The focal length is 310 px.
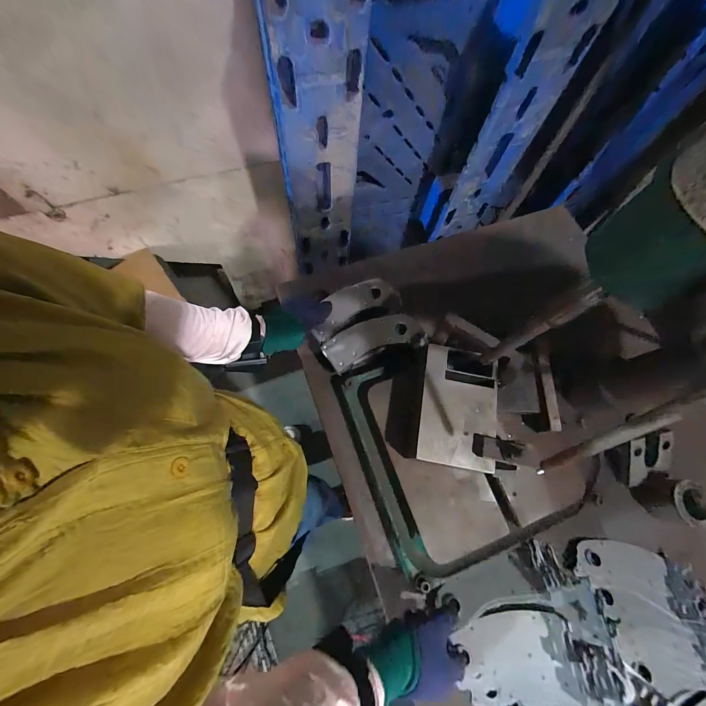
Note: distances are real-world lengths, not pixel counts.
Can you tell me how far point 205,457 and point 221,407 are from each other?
0.13 meters

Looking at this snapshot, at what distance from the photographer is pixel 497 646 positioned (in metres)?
0.47

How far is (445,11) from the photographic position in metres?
0.54

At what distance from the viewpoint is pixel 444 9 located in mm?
530

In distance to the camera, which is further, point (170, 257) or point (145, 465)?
point (170, 257)

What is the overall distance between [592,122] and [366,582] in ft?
5.33

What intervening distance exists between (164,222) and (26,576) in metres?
0.88

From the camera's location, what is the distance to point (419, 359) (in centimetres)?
56.3

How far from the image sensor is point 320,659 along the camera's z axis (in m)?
0.36

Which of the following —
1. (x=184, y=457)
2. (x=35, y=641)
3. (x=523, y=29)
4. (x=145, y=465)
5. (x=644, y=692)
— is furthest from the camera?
(x=523, y=29)

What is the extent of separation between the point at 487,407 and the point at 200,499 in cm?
40.6

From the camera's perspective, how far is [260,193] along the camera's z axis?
0.84 m

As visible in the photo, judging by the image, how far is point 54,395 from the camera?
0.18m

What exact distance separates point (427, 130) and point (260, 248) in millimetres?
600

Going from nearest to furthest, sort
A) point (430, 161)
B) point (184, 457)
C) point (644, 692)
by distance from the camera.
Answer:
point (184, 457), point (644, 692), point (430, 161)

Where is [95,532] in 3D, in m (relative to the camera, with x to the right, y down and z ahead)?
(-0.136, 0.095, 0.162)

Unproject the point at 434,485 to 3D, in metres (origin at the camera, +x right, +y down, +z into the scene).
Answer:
(0.137, 0.221, 0.512)

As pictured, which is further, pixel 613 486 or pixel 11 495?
pixel 613 486

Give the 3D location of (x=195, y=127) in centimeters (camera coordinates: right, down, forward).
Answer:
(-34.3, -49.3, 66.9)

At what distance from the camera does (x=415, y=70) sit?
2.050 ft

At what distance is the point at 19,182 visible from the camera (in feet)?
1.99

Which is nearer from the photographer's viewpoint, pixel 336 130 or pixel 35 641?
pixel 35 641

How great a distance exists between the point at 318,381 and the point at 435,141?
26.78 inches
